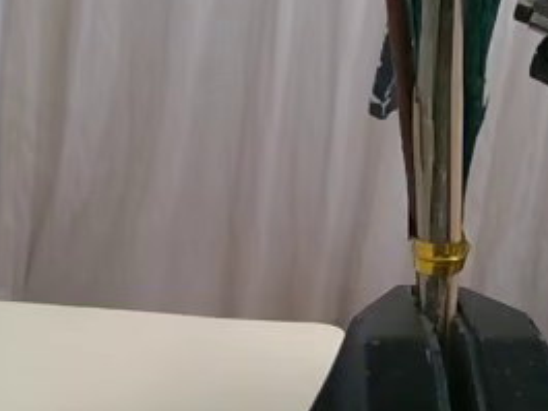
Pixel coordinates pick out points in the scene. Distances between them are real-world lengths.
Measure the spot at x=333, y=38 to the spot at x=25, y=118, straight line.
The 3D distance between the spot at x=333, y=38 and the spot at x=25, y=118 comes to 42.5 centimetres.

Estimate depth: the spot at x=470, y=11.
The spot at x=470, y=11 is at a depth of 8.0 centimetres.

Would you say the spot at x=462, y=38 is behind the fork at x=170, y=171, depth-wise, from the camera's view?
This photo doesn't show any fork.

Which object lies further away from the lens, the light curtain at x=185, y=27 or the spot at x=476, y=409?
Between the light curtain at x=185, y=27 and the spot at x=476, y=409, the more distant from the lens is the light curtain at x=185, y=27.

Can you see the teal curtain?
Nope

